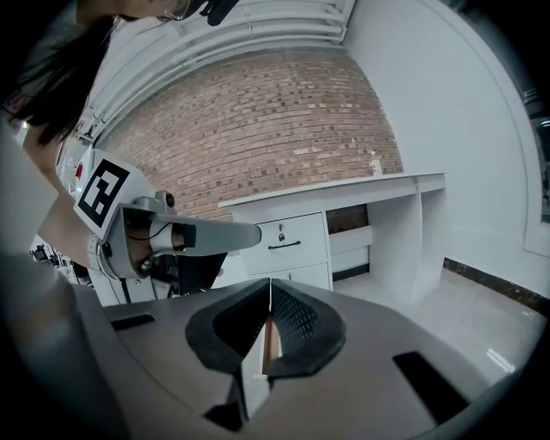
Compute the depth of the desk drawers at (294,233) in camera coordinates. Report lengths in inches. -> 17.7
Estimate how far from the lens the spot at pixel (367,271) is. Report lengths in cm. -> 94.0
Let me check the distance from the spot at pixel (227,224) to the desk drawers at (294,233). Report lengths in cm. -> 35.7
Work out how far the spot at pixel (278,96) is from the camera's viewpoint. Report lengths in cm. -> 89.6
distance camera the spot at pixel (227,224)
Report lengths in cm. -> 11.6
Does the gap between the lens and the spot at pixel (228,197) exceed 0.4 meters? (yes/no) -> Yes
